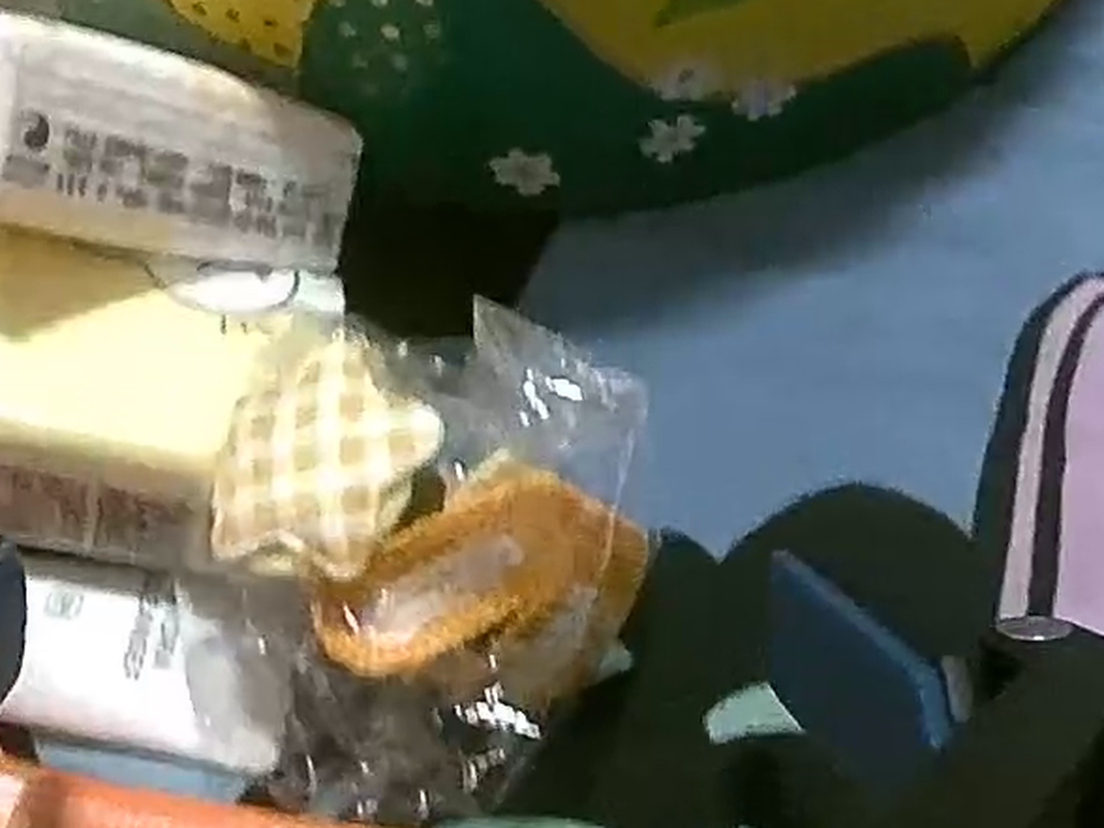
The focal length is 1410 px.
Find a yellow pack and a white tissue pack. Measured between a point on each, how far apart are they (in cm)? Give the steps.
Yellow pack: pixel (30, 402), depth ≈ 18.9 cm
White tissue pack: pixel (87, 143), depth ≈ 19.2 cm
Difference across the image ≈ 3.7 cm
Depth difference = 19.2 - 18.9 = 0.3 cm
Distance = √(difference across the image² + depth difference²) = √(3.7² + 0.3²) = 3.7 cm
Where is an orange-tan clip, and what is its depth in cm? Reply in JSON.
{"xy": [462, 592], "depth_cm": 16.9}
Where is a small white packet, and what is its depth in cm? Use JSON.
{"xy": [143, 667], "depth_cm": 19.5}
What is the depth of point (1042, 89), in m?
0.237
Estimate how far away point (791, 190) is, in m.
0.239
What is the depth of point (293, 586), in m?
0.175
